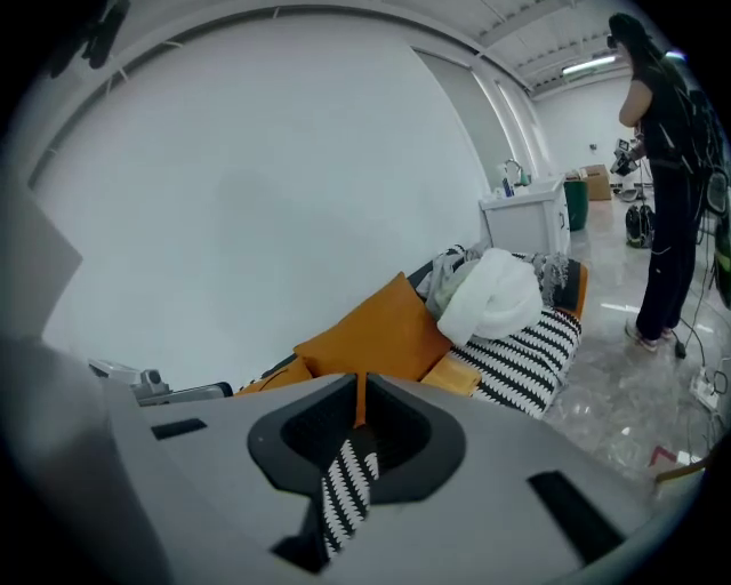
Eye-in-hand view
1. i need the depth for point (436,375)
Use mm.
571 mm
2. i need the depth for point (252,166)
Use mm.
521 mm
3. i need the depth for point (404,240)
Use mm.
821 mm
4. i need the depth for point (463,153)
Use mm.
936 mm
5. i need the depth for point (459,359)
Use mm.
595 mm
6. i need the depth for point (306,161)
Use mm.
601 mm
